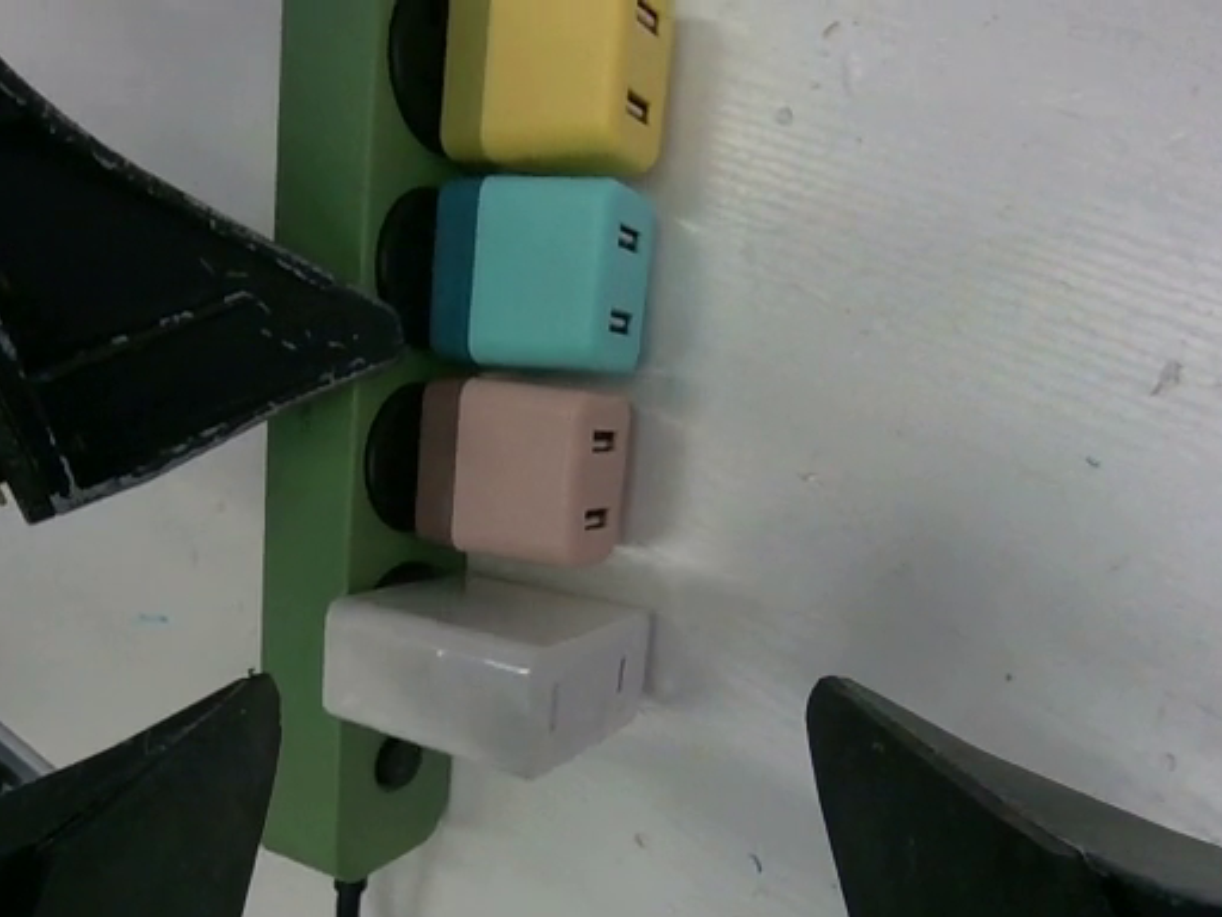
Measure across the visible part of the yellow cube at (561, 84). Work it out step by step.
Actual size ~ 4.9 cm
Endpoints: (444, 79), (666, 89)
Size in pixels = sqrt((666 - 444)**2 + (89 - 79)**2) = 222 px
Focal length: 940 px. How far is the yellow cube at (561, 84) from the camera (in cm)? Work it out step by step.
Distance from the camera = focal length * actual size / size in pixels = 940 * 4.9 / 222 = 20.7 cm
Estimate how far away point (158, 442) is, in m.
0.17
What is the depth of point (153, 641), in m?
0.32
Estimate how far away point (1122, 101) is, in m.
0.18
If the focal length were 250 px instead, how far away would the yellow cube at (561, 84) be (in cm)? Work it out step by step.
Distance from the camera = focal length * actual size / size in pixels = 250 * 4.9 / 222 = 5.5 cm
